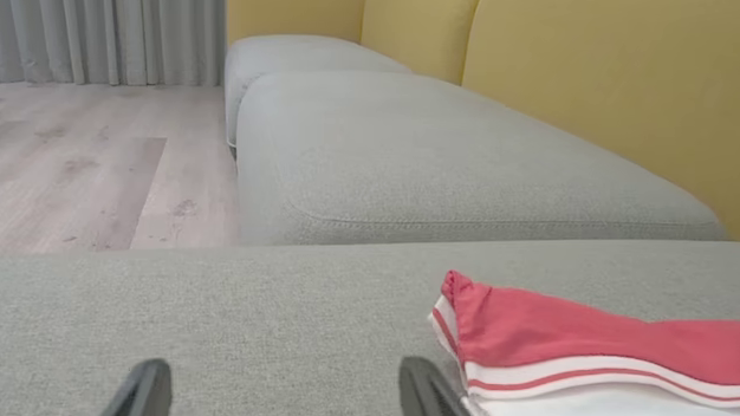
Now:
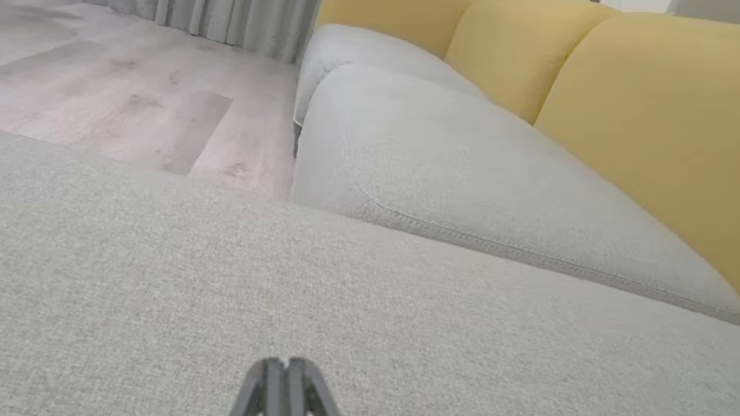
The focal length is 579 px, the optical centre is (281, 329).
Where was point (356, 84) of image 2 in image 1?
[273, 95]
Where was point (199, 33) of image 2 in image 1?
[120, 82]
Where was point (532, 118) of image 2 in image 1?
[458, 79]
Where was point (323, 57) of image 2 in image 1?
[239, 75]
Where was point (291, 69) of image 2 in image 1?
[217, 92]
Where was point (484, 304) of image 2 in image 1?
[426, 310]
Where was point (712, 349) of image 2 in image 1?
[683, 284]
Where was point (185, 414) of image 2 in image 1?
out of view
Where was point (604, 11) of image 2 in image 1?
out of view
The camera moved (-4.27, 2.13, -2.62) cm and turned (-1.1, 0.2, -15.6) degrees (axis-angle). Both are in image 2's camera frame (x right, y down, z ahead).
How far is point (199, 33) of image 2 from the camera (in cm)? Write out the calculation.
Same point in image 1: (120, 82)
Lens distortion: small
Without the rotation = (120, 82) rotated by (1.1, -0.2, 15.6) degrees = (191, 34)
Parallax in x = 191 − 199 = -8 px, too small to triangulate
Depth ≈ 339.7 cm
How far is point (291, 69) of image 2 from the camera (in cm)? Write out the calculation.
Same point in image 1: (217, 92)
Lens distortion: small
Without the rotation = (217, 92) rotated by (1.1, -0.2, 15.6) degrees = (283, 70)
Parallax in x = 283 − 291 = -8 px, too small to triangulate
Depth ≈ 321.3 cm
